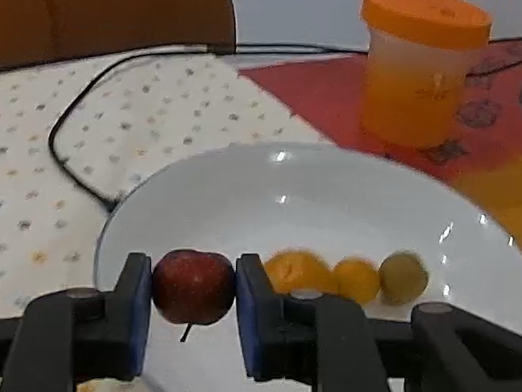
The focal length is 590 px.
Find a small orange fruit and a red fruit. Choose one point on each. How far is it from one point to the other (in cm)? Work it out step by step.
Small orange fruit: at (354, 273), depth ≈ 25.9 cm
Red fruit: at (191, 280), depth ≈ 13.6 cm
Difference in the image plane ≈ 8.0 cm
Depth difference = 25.9 - 13.6 = 12.3 cm
Straight-line distance = √(difference in the image plane² + depth difference²) = √(8.0² + 12.3²) = 14.7 cm
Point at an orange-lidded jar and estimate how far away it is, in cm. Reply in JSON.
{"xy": [425, 36], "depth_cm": 39.0}
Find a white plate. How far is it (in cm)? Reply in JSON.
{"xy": [328, 201], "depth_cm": 33.1}
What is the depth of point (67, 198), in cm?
34.6
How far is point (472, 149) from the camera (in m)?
0.44
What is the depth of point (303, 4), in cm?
125.7
